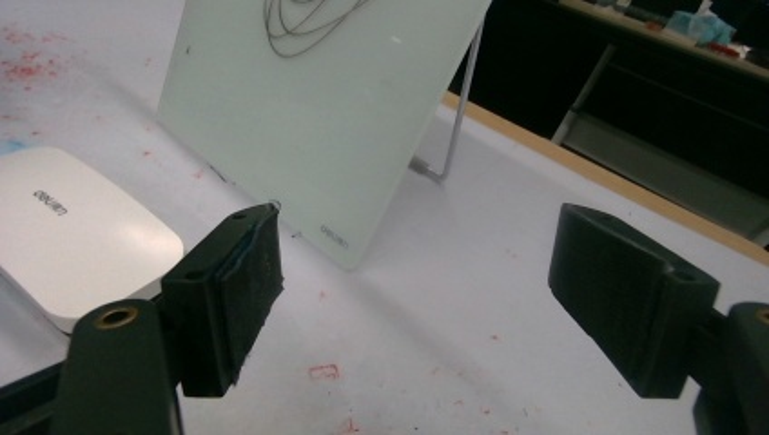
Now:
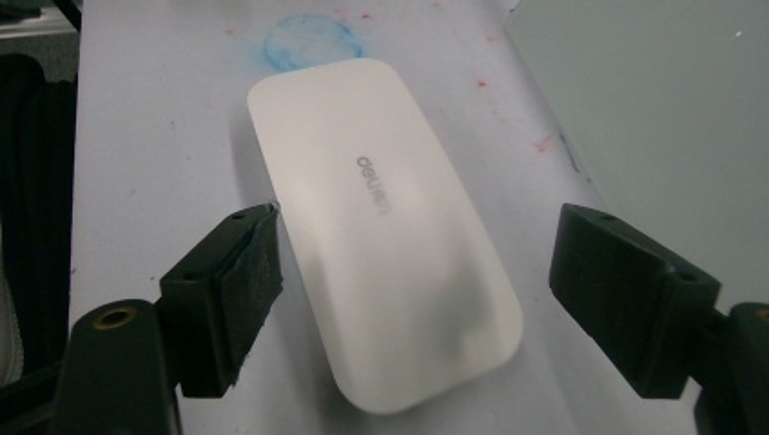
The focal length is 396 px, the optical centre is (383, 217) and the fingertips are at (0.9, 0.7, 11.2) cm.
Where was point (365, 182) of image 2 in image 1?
[42, 202]
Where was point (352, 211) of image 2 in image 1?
[34, 219]
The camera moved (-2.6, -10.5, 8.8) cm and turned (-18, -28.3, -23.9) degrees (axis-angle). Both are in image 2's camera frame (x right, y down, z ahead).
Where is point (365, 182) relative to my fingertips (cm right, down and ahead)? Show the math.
Match in image 1: (42, 202)
Lens distortion: small
Without the rotation = (42, 202) rotated by (18, 28.3, 23.9) degrees = (328, 6)
Parallax in y = 6 - 182 = -176 px
Pixels from centre = 6 - 217 = -211 px
Depth = (focal length * move down - pixels from centre * move ahead) / parallax = (396 * (-10.5) - (-211) * 8.8) / (-176) = (-4158 - (-1856.8)) / (-176) = -2301.2 / (-176) = 13.1 cm
Right of the camera = (x - centre x) * depth / focal length = (365 - 383) * 13.1 / 396 = -0.6 cm
Down from the camera = (y - centre y) * depth / focal length = (182 - 217) * 13.1 / 396 = -1.2 cm
From the fingertips = (right, down, depth) - fingertips = (-0.6, -1.2, 13.1) - (0.9, 0.7, 11.2) = (-1.5, -1.9, 1.9) cm
If I closed now, would that point be between the fingertips? no
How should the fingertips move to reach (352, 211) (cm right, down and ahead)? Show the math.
Match in image 1: (34, 219)
Lens distortion: small
Without the rotation = (34, 219) rotated by (18, 28.3, 23.9) degrees = (319, 20)
Parallax in y = 20 - 211 = -191 px
Pixels from centre = 20 - 217 = -197 px
Depth = (focal length * move down - pixels from centre * move ahead) / parallax = (396 * (-10.5) - (-197) * 8.8) / (-191) = (-4158 - (-1733.6)) / (-191) = -2424.4 / (-191) = 12.7 cm
Right of the camera = (x - centre x) * depth / focal length = (352 - 383) * 12.7 / 396 = -1.0 cm
Down from the camera = (y - centre y) * depth / focal length = (211 - 217) * 12.7 / 396 = -0.2 cm
From the fingertips = (right, down, depth) - fingertips = (-1.0, -0.2, 12.7) - (0.9, 0.7, 11.2) = (-1.9, -0.9, 1.5) cm
If I closed now, would that point be between the fingertips? no
